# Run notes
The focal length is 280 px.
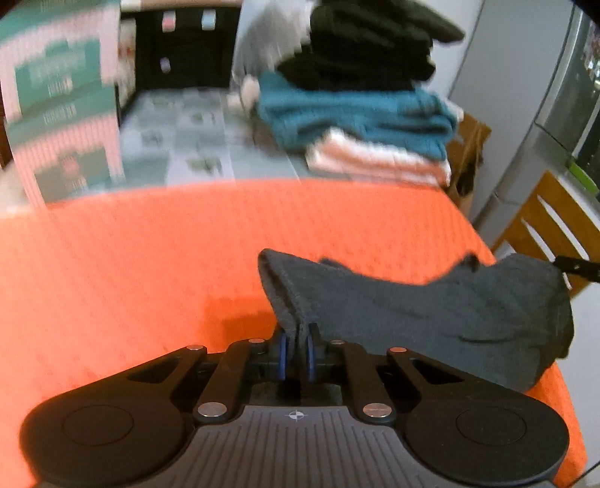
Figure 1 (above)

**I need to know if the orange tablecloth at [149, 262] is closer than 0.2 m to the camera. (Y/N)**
N

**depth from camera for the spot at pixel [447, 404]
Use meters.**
0.056 m

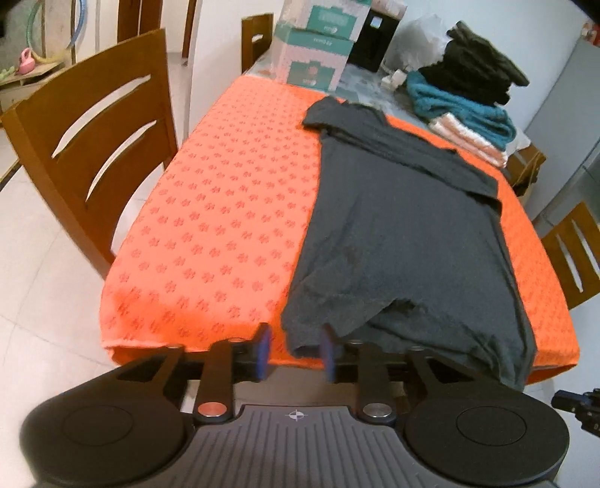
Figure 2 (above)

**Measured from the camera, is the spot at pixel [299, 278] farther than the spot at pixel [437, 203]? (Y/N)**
N

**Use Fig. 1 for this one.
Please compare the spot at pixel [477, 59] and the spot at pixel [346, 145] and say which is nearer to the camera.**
the spot at pixel [346, 145]

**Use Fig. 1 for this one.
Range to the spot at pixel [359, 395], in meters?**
0.064 m

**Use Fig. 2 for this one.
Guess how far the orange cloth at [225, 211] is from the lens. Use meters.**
0.297 m

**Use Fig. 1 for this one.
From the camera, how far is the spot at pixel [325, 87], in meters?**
0.382 m

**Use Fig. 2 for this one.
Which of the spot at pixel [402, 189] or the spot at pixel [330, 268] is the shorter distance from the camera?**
the spot at pixel [330, 268]

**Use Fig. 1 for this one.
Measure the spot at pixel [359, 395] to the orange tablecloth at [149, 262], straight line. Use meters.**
0.265 m

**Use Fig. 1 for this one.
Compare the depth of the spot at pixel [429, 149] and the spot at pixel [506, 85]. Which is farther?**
the spot at pixel [506, 85]

